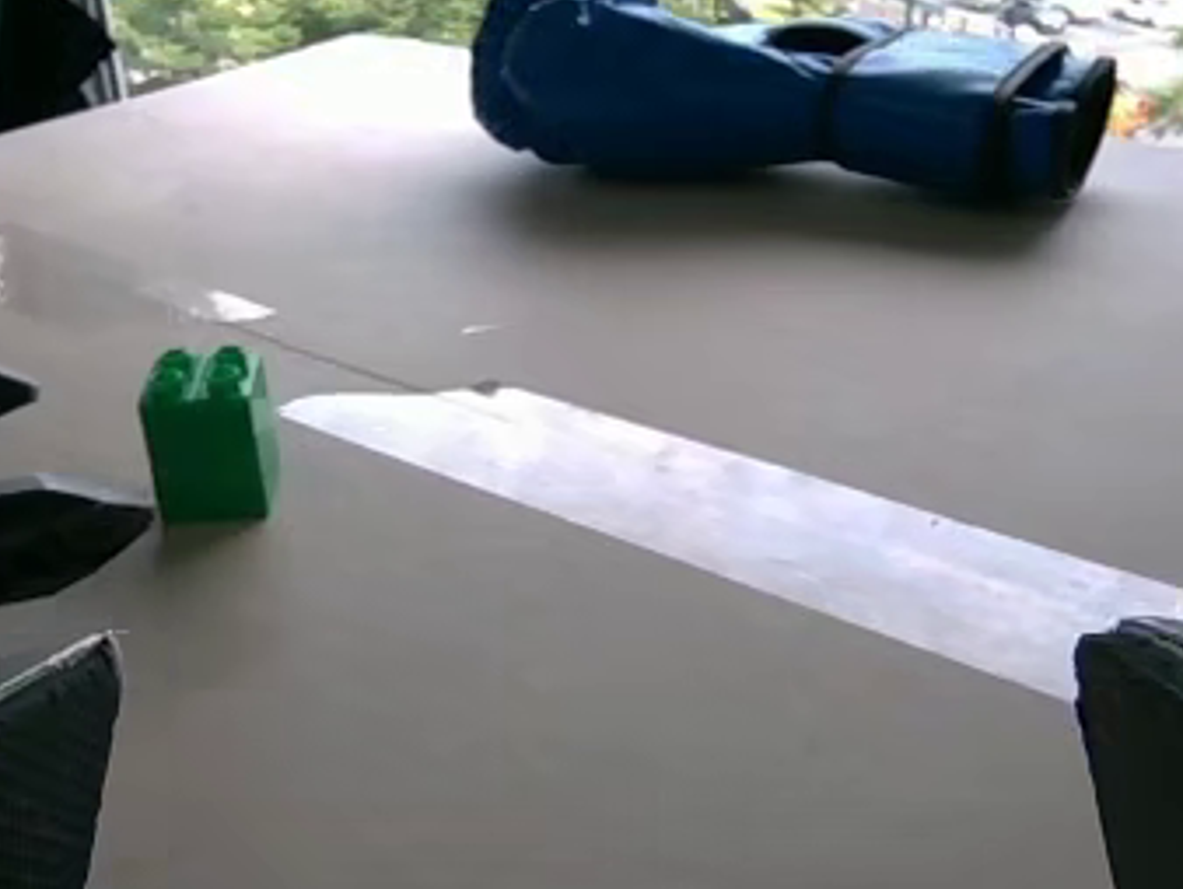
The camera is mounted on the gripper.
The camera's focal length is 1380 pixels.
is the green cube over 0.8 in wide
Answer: Yes.
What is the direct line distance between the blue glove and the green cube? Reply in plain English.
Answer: A straight line from the blue glove to the green cube would be 13.3 in long.
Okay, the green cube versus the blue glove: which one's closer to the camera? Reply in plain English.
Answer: The green cube and the blue glove differ in depth, and the closer of them is the green cube.
